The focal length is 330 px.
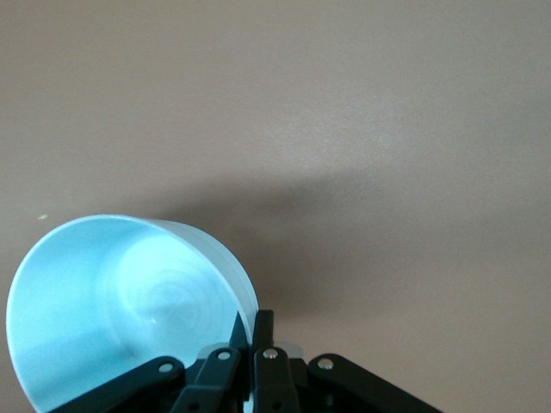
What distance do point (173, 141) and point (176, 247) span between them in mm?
111

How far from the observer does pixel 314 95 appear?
0.849 feet

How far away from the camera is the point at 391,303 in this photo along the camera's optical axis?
10.69 inches

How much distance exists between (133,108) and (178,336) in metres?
0.178

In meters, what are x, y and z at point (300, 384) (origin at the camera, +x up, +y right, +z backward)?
(-0.057, 0.007, -0.108)

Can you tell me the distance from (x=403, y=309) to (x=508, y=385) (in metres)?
0.110

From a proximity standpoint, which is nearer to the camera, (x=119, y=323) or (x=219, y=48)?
(x=119, y=323)

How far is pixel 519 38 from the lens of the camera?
250 millimetres

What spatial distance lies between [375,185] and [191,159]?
0.148 m

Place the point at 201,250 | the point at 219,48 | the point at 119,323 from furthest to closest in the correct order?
the point at 219,48, the point at 119,323, the point at 201,250

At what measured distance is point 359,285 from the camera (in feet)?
0.890

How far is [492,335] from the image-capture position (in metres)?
0.271

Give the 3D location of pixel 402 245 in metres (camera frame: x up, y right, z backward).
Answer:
(-0.030, 0.100, -0.267)

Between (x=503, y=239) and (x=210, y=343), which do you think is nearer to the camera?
(x=210, y=343)

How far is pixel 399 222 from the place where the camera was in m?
0.265

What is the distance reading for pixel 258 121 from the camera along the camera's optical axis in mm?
262

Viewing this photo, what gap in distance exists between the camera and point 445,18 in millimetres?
251

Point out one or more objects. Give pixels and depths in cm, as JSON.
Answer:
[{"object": "blue bowl", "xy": [113, 311], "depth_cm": 19.2}]
